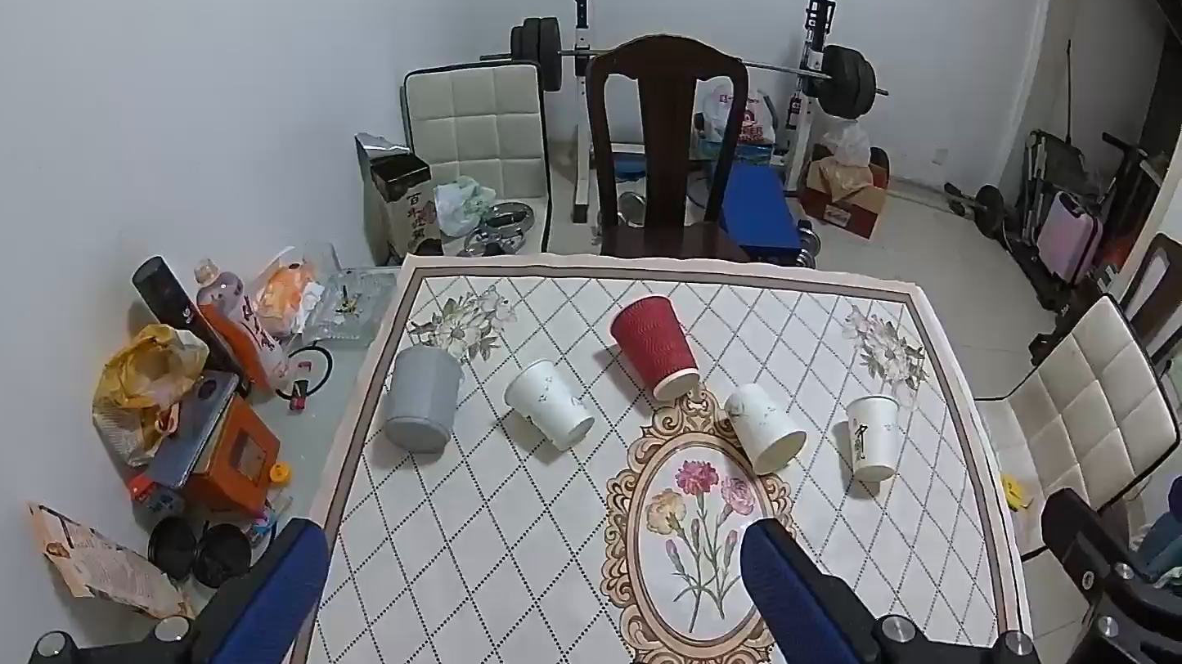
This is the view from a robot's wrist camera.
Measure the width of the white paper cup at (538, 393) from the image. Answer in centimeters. Roughly 5.7 cm.
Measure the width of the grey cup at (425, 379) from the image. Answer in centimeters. Roughly 8.2 cm.
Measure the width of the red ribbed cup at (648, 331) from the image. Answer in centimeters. Roughly 7.3 cm.
